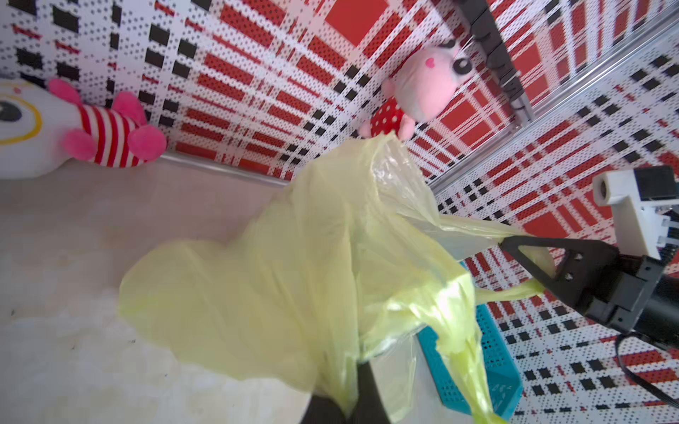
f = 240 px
1. How far is the spot at (373,384) to the spot at (184,156) (inches)? Answer in JSON.
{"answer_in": 19.9}
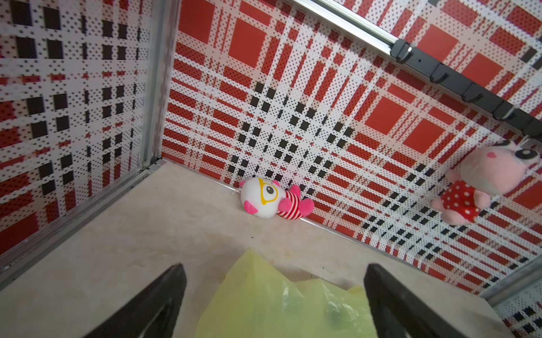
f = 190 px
2. How far is the spot at (286,82) to the spot at (464,75) (inches)? Answer in JSON.
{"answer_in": 15.1}
